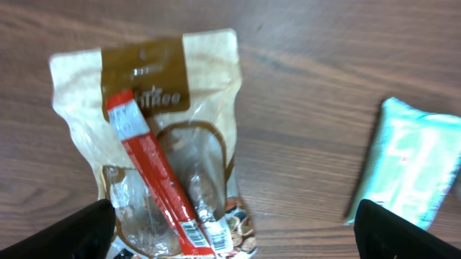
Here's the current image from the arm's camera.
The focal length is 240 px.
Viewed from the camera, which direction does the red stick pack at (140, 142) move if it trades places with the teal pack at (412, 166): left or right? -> Right
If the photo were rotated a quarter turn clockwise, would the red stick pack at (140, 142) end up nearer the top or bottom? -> Top
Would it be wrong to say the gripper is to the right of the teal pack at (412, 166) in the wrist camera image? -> Yes
